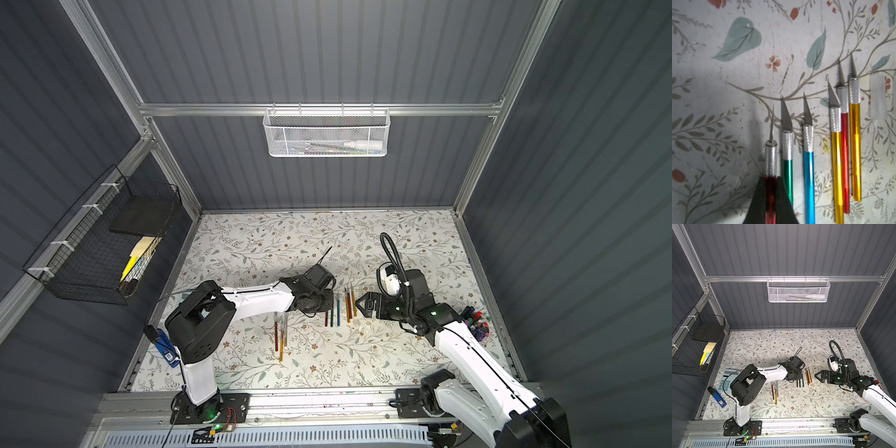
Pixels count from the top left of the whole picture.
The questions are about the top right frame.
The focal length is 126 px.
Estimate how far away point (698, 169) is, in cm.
8.1
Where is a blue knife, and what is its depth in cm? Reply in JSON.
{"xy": [809, 174], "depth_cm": 10.3}
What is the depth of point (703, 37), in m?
0.074
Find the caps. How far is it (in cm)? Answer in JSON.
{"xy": [878, 96], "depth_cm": 12.3}
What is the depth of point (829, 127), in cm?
11.2
